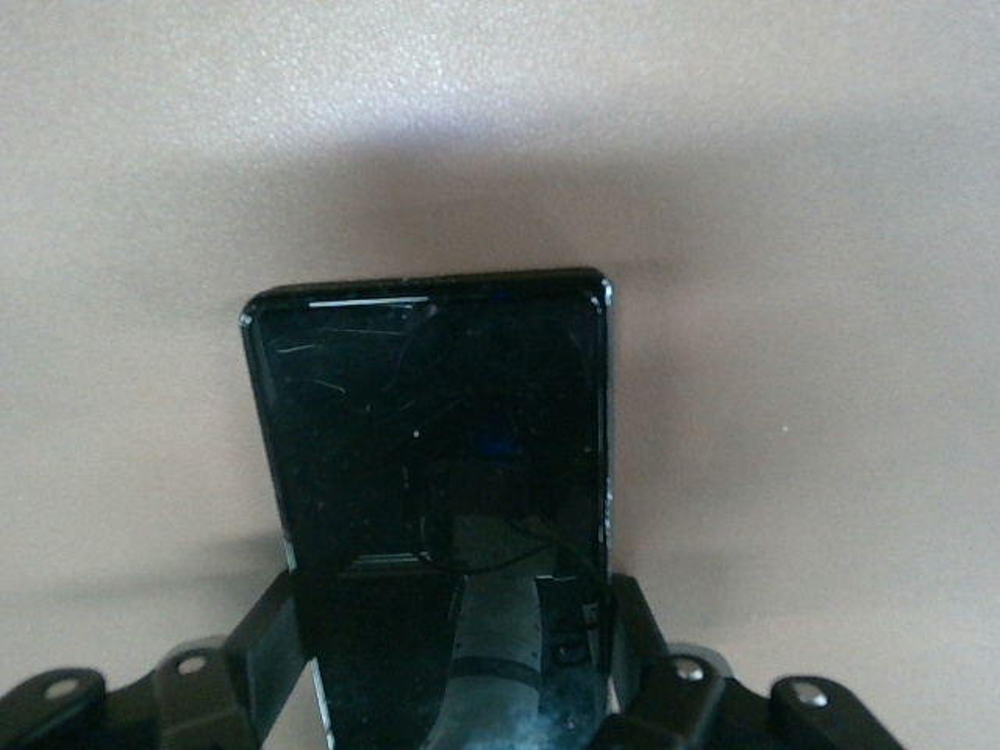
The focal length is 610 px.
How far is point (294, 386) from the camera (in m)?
0.119
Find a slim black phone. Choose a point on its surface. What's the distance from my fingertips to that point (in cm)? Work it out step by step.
Where the fingertips would meet: pixel (464, 597), depth ≈ 16.4 cm
Slim black phone: pixel (432, 410), depth ≈ 12.0 cm
Forward = object depth - fingertip depth = 12.0 - 16.4 = -4.4 cm
Right of the fingertips ≈ -0.3 cm
Down from the fingertips ≈ -5.3 cm
Total distance = √(forward² + right² + down²) = √((-4.4)² + (-0.3)² + (-5.3)²) = 6.9 cm
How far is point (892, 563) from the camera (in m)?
0.149
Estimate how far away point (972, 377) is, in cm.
13.2
